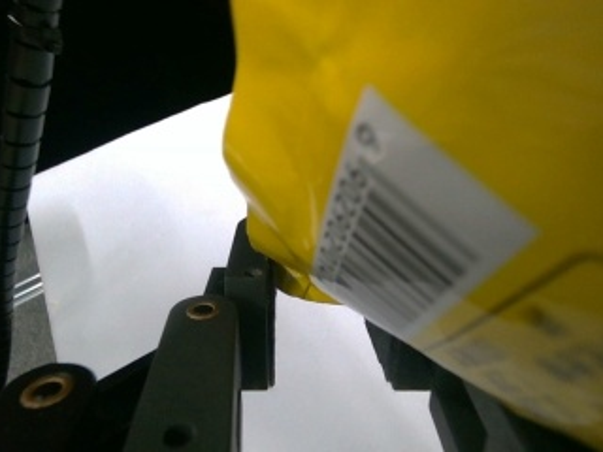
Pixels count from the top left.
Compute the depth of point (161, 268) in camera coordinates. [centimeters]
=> 28 cm.
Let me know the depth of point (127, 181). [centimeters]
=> 34 cm.
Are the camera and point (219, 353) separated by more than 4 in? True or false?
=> False.
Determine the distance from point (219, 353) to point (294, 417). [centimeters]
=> 16 cm.
